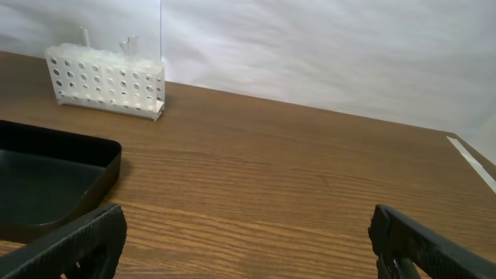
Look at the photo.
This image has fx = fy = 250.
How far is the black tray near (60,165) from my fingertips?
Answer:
It measures 330mm.
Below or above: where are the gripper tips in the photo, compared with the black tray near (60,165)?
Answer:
In the photo, the gripper tips are below the black tray near (60,165).
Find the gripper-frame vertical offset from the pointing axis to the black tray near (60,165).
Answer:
It's 107mm down.
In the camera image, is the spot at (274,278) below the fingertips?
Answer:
Yes.
